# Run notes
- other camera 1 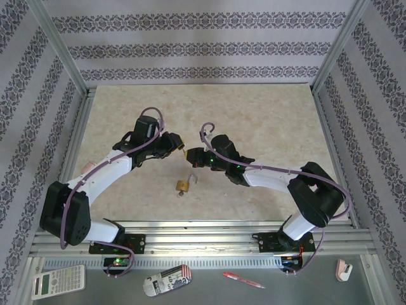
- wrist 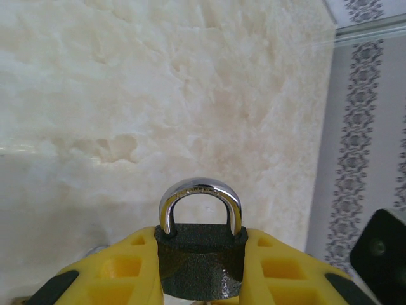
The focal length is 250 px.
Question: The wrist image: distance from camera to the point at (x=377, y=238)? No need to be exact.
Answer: 132mm

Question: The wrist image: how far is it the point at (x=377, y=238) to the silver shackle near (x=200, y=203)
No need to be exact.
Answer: 214mm

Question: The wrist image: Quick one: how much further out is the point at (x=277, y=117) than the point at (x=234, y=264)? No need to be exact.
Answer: 380mm

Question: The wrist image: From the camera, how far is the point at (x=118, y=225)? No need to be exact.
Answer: 237mm

